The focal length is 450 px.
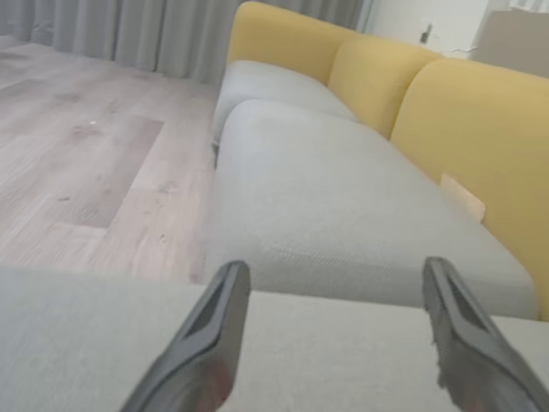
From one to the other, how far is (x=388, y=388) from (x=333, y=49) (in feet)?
8.86

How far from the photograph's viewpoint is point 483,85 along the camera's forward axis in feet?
3.91

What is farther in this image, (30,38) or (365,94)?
(30,38)

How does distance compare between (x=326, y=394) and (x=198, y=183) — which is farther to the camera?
(x=198, y=183)

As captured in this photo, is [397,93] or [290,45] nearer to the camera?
[397,93]

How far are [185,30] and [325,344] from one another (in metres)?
3.58

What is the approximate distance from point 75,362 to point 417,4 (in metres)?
2.66

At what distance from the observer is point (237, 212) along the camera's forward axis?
78.5cm

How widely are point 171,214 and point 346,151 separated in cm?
60.0

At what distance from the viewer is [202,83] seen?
368.8 centimetres

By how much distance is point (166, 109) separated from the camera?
2.65 meters

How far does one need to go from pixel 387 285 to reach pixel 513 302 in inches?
9.87

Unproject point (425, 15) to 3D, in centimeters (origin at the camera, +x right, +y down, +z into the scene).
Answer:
(80.3, -101.7, 235.3)

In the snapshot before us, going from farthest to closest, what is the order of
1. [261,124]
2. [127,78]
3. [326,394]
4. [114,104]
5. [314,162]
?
[127,78] > [114,104] > [261,124] > [314,162] > [326,394]

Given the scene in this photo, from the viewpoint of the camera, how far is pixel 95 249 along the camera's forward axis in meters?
1.18

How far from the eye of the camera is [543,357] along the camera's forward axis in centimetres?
44.9

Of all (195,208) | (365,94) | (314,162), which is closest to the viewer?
(314,162)

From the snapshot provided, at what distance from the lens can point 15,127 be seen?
1844 millimetres

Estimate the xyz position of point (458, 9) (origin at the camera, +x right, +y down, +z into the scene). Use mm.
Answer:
(842, -902, 2006)

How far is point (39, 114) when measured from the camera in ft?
6.71

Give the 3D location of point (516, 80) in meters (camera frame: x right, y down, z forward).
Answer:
(0.626, -0.329, 1.108)

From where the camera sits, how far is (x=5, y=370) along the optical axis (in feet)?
1.04

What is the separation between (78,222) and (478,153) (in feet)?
3.55
